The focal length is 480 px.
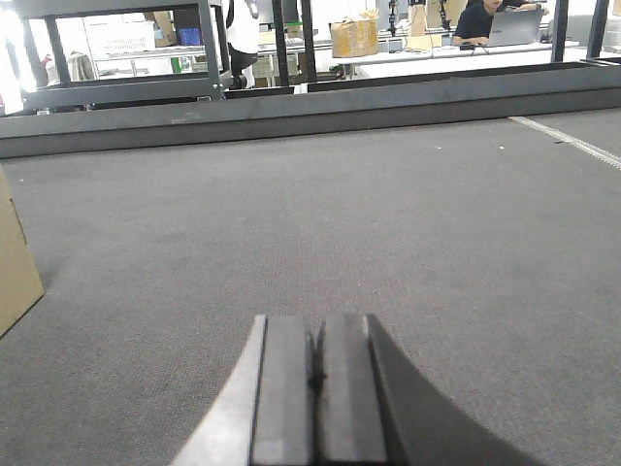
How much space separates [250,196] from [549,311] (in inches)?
15.95

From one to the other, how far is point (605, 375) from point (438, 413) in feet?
0.92

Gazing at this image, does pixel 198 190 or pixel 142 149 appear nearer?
pixel 198 190

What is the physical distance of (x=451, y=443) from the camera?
6.9cm

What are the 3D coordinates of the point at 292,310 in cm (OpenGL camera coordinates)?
(-1.4, -7.6, -39.1)

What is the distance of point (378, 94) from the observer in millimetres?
923

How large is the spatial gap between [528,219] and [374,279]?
197 mm

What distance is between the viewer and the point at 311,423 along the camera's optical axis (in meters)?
0.08

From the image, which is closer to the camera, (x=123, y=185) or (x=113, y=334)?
(x=113, y=334)

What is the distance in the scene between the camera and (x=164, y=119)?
0.95 metres

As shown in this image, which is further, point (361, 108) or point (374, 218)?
point (361, 108)

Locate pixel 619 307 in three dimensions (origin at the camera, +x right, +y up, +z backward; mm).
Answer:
(227, -66, -355)

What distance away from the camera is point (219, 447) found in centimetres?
7.3

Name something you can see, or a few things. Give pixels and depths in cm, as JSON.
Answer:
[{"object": "cardboard box", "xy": [16, 261], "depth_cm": 42.3}, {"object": "bare conveyor", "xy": [339, 214], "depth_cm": 56.8}]

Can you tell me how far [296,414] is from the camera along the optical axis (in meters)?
0.08

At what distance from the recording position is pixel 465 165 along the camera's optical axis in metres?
0.69

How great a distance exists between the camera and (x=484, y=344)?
332 millimetres

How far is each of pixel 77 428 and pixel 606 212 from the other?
0.52 m
